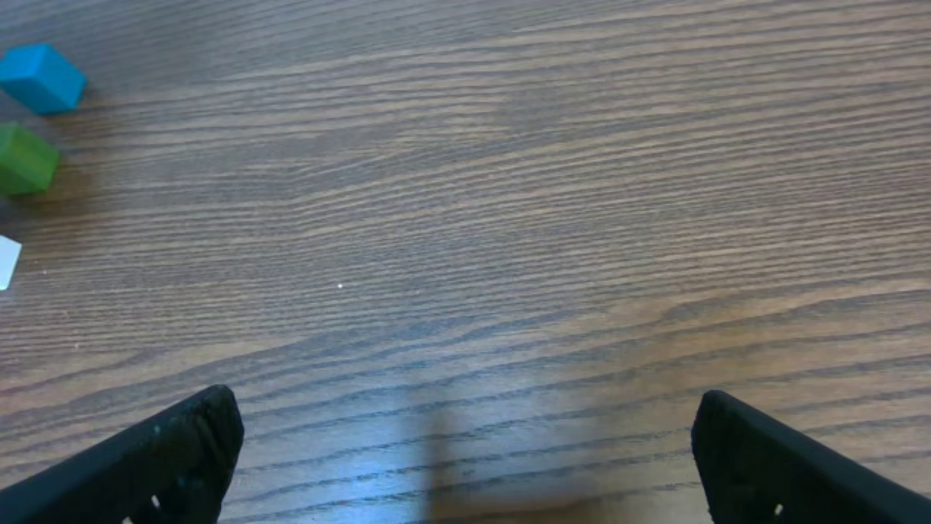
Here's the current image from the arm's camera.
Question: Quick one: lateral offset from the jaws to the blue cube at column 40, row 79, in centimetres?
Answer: left 25 cm

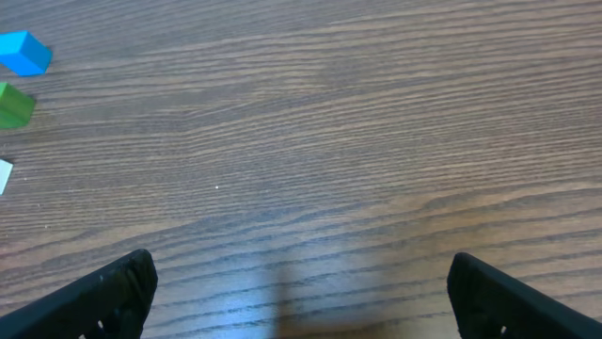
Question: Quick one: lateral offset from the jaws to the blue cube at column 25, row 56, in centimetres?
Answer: left 25 cm

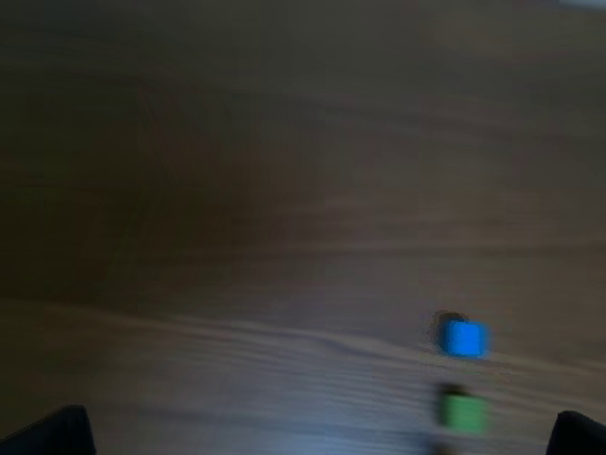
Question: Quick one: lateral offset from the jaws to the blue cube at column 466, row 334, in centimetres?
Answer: right 11 cm

